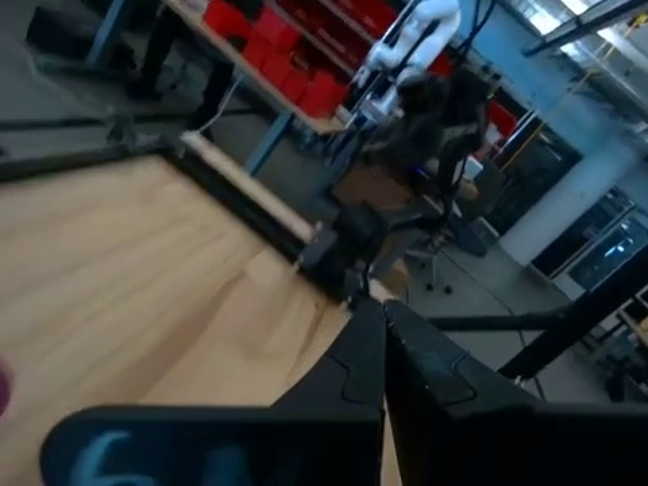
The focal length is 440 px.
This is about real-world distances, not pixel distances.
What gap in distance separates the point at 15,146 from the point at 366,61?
1.694m

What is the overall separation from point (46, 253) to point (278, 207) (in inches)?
20.18

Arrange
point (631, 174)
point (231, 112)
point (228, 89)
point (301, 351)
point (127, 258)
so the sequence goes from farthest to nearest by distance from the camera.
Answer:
point (631, 174), point (231, 112), point (228, 89), point (301, 351), point (127, 258)

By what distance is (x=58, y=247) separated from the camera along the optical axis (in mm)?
479

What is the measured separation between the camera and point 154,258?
564 mm

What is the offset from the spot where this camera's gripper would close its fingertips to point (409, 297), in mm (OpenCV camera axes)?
(670, 416, 3348)

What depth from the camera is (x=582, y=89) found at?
491.0 centimetres

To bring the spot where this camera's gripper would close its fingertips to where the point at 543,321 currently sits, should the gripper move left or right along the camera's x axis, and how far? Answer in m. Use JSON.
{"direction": "right", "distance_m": 0.355}

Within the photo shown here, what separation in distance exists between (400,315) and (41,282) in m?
0.445

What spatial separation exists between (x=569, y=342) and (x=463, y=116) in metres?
0.417

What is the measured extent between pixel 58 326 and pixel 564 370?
5286 millimetres

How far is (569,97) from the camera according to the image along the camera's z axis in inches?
194.15

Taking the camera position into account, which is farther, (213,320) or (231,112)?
(231,112)

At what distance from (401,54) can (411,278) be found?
202.9 cm

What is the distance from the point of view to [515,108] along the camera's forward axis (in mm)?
4911

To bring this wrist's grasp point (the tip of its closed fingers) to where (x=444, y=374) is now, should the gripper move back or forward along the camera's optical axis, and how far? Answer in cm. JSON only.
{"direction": "back", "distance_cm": 4.2}

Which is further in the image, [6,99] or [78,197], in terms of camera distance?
[6,99]

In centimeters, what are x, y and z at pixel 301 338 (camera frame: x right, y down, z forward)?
(-3.2, 13.8, 63.5)

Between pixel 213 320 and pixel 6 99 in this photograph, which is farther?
pixel 6 99

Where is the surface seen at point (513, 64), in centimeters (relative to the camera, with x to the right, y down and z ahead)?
(219.2, -206.5, 494.3)

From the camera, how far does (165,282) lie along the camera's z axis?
544 millimetres

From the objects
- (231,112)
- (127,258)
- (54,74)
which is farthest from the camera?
(231,112)

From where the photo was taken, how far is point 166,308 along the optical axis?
512 mm

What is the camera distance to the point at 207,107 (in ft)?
10.396

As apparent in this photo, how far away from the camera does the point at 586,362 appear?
515.3 cm

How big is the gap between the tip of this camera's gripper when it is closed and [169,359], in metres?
0.404

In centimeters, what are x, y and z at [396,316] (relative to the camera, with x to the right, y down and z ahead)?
(1.6, 1.6, 9.3)
